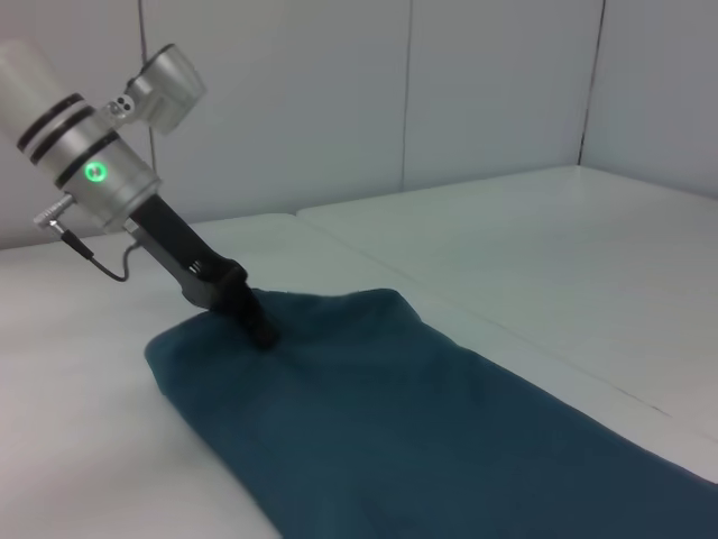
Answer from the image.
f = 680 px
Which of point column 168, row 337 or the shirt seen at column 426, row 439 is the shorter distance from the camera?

shirt seen at column 426, row 439

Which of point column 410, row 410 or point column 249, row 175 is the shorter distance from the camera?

point column 410, row 410

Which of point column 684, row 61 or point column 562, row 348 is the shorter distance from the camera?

point column 562, row 348

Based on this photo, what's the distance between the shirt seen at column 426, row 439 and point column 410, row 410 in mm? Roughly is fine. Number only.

38

